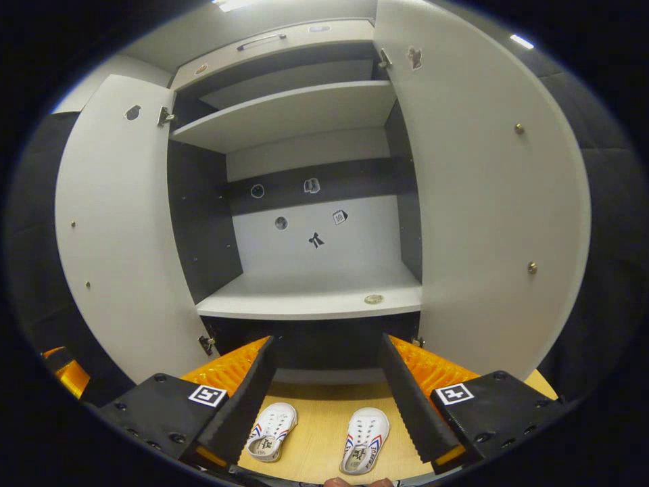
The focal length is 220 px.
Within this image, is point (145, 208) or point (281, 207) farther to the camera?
point (281, 207)

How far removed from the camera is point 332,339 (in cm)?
51.7

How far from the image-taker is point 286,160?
0.581 meters

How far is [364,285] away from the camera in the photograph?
0.446 m

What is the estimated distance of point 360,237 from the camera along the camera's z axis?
60.2cm

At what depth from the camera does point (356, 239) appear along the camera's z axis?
1.985 ft

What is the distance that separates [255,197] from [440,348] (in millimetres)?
621

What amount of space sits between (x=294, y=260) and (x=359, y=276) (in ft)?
0.724

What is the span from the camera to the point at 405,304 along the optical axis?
1.081 ft

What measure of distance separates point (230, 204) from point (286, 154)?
0.247 m

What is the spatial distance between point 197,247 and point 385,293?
17.07 inches

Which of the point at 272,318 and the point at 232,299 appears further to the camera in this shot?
the point at 232,299

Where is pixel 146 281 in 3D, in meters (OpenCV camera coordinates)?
(-0.308, 0.071, 0.272)

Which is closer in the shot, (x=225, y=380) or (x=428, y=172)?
(x=225, y=380)

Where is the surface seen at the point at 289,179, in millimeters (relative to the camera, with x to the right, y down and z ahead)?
(-102, -209, 592)

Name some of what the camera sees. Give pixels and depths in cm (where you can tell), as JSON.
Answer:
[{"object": "cabinet", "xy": [314, 297], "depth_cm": 41.2}, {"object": "floor", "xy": [320, 419]}]

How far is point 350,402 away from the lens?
1.268ft

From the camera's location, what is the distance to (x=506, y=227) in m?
0.129
